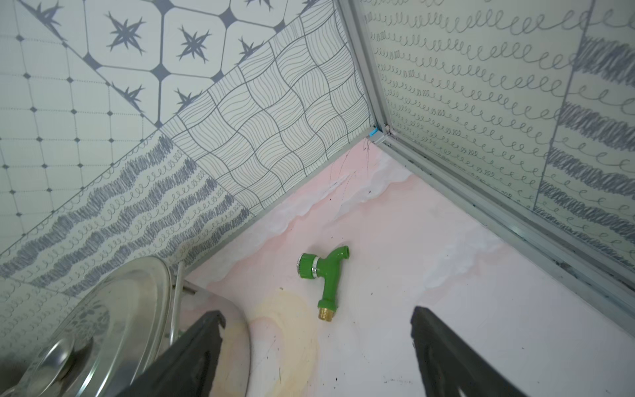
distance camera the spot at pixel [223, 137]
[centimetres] 45.1
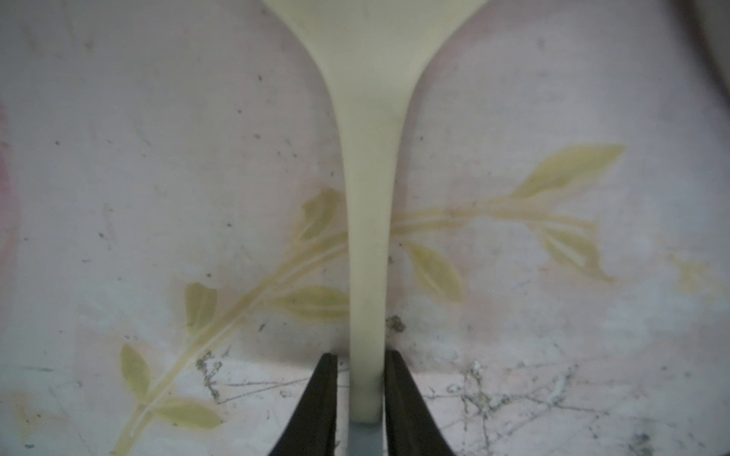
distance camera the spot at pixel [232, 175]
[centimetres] 8.0
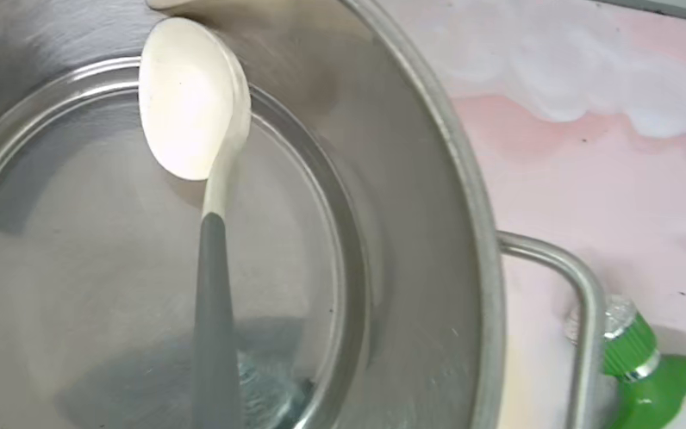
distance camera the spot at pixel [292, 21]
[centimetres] 24.4
